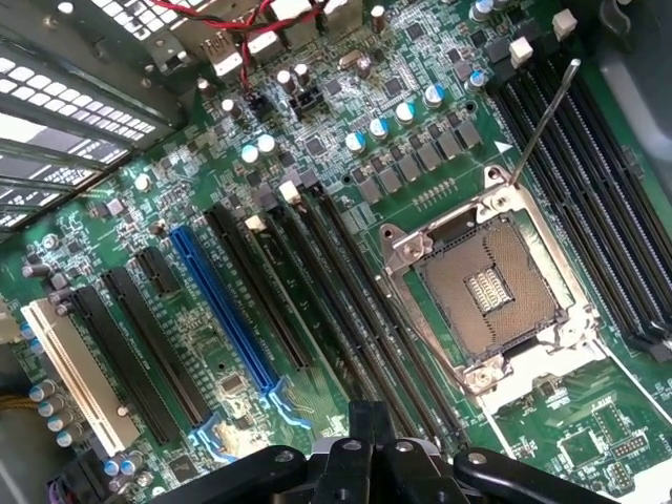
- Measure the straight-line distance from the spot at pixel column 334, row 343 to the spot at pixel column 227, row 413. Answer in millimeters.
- 69 mm
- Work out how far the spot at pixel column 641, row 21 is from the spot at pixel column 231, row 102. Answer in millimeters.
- 170 mm
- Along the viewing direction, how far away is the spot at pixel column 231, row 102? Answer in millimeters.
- 189 mm
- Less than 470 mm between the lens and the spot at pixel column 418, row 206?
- yep
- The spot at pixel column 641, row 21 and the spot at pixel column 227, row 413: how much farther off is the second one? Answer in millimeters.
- 56 mm
